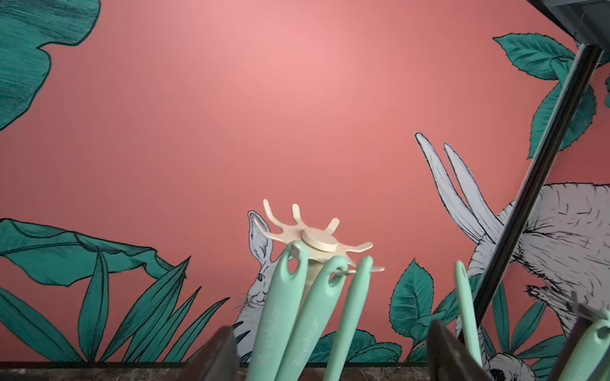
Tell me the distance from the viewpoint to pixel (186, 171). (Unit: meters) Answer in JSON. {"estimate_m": 0.537}
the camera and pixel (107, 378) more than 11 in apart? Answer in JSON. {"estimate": true}
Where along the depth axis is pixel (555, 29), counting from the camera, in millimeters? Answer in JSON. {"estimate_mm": 733}
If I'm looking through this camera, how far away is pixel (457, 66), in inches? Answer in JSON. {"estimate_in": 26.6}
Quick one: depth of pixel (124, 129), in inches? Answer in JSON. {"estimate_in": 19.2}
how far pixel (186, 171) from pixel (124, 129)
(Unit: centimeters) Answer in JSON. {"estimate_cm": 10.7}
